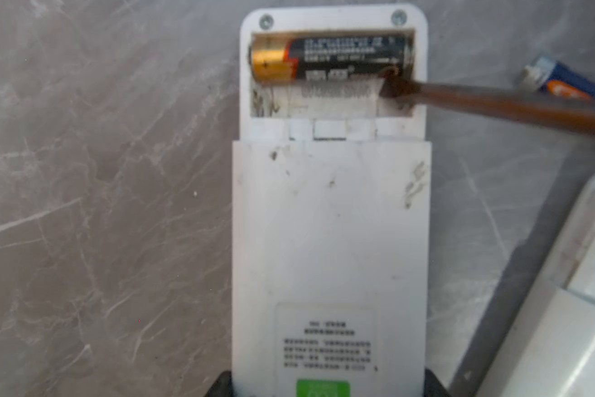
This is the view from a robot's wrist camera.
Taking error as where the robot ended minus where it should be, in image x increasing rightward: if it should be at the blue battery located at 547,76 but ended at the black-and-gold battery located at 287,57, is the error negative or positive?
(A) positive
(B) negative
(B)
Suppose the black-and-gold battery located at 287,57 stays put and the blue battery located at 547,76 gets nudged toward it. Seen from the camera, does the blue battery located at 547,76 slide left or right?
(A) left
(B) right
(A)
